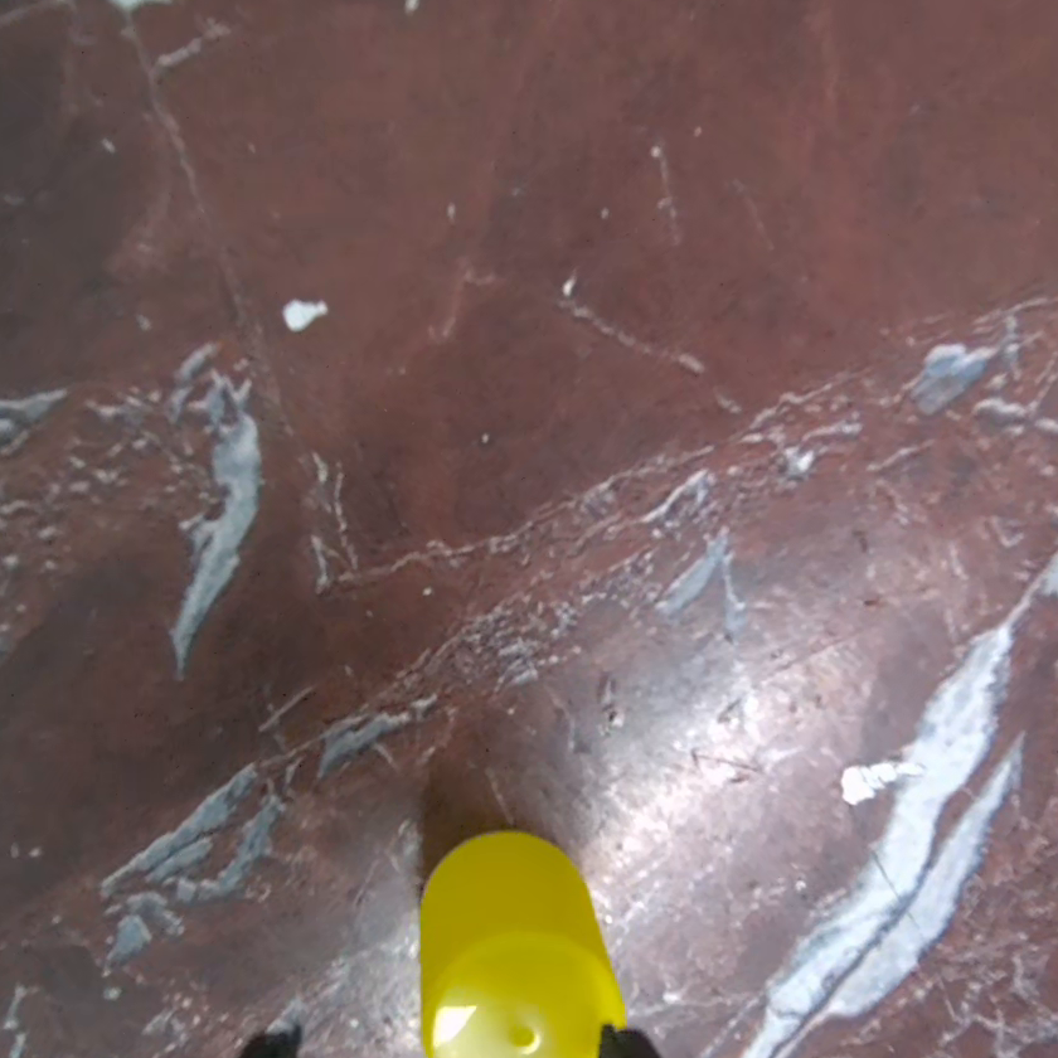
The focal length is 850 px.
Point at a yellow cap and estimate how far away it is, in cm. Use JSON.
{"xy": [517, 971], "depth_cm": 10.1}
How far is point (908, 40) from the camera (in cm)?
10.6
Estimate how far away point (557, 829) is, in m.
0.124
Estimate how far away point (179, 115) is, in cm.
10.5
